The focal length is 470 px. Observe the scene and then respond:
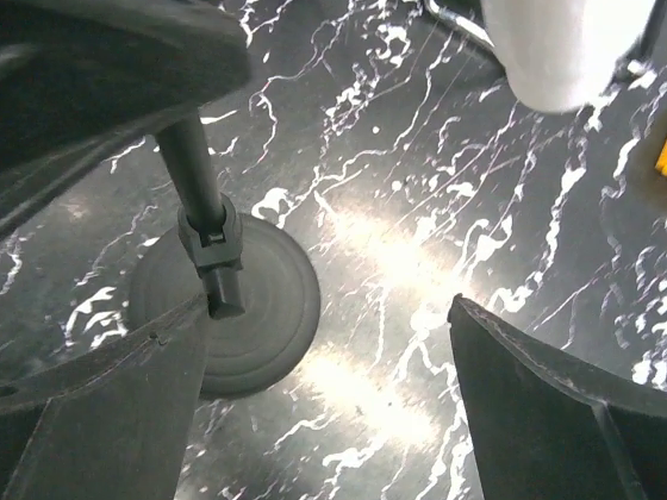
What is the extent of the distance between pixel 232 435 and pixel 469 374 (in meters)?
0.186

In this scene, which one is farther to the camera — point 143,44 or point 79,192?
point 79,192

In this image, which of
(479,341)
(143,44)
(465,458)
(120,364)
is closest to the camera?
(143,44)

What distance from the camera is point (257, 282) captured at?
0.991 feet

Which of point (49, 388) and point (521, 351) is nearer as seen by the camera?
point (49, 388)

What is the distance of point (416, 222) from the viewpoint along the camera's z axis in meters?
0.341

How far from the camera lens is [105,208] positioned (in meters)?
0.298

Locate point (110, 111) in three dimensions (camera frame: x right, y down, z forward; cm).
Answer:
(-3.6, -2.2, 7.5)

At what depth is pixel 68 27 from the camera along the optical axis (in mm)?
60

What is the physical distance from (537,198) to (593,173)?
0.066m

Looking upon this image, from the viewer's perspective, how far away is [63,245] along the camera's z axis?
0.286 meters

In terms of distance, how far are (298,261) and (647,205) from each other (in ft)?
0.998

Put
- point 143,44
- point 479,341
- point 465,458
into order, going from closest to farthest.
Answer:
point 143,44 → point 479,341 → point 465,458

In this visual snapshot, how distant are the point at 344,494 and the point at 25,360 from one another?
0.198 meters

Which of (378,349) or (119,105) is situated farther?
(378,349)

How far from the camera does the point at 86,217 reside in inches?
11.59

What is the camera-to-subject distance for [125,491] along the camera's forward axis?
3.43 inches

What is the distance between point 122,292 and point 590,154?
383 mm

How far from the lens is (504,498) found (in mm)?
102

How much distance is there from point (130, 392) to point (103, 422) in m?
0.010

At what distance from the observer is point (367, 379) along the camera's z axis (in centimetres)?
29.6

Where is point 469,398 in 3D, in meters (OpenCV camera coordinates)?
(0.038, 0.041, 0.128)

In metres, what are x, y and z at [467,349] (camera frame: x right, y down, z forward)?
(0.038, 0.028, 0.131)
